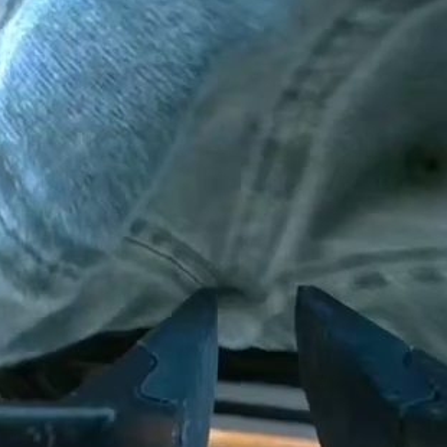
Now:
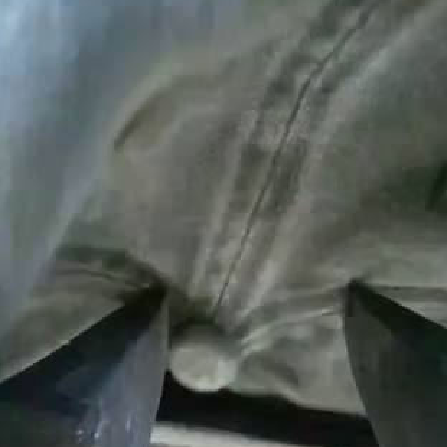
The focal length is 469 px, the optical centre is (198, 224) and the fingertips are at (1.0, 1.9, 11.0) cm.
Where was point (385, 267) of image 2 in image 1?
[374, 232]
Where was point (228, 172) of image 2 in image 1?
[252, 162]
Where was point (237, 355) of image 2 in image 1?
[260, 317]
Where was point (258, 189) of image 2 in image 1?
[276, 175]
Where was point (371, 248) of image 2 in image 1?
[362, 217]
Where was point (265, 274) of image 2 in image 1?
[281, 247]
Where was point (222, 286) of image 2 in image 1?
[248, 259]
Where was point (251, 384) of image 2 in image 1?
[273, 341]
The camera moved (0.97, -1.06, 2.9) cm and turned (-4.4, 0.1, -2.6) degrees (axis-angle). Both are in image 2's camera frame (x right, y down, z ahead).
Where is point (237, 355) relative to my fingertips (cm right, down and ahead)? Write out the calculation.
Same point in image 1: (260, 317)
Lens distortion: small
Corrected for the turn = (260, 317) rotated by (4.4, -0.1, 2.6) degrees = (255, 283)
Disparity in y = 283 − 355 = -72 px
Pixels from centre = 283 − 224 = 59 px
Depth = (focal length × move down − pixels from centre × move ahead) ÷ disparity = (469 × (-1.06) − 59 × 2.9) ÷ (-72) = (-497.14 − 171.1) ÷ (-72) = -668.24 ÷ (-72) = 9.3 cm
Right of the camera = (x − centre x) × depth ÷ focal length = (237 − 198) × 9.3 ÷ 469 = 0.8 cm
Down from the camera = (y − centre y) × depth ÷ focal length = (355 − 224) × 9.3 ÷ 469 = 2.6 cm
Offset = (right, down, depth) − fingertips = (0.8, 2.6, 9.3) − (1.0, 1.9, 11.0) = (-0.2, 0.7, -1.7) cm
Would closing now pinch that exact spot? yes
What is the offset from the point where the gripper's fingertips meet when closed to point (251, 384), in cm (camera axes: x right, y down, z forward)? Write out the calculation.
Same point in image 1: (273, 341)
Lens distortion: small
Corrected for the turn = (273, 341) rotated by (4.4, -0.1, 2.6) degrees = (266, 307)
Disparity in y = 307 − 384 = -77 px
Pixels from centre = 307 − 224 = 83 px
Depth = (focal length × move down − pixels from centre × move ahead) ÷ disparity = (469 × (-1.06) − 83 × 2.9) ÷ (-77) = (-497.14 − 240.7) ÷ (-77) = -737.84 ÷ (-77) = 9.6 cm
Right of the camera = (x − centre x) × depth ÷ focal length = (251 − 198) × 9.6 ÷ 469 = 1.1 cm
Down from the camera = (y − centre y) × depth ÷ focal length = (384 − 224) × 9.6 ÷ 469 = 3.3 cm
Offset = (right, down, depth) − fingertips = (1.1, 3.3, 9.6) − (1.0, 1.9, 11.0) = (0.1, 1.4, -1.4) cm
Would closing now pinch that exact spot? yes
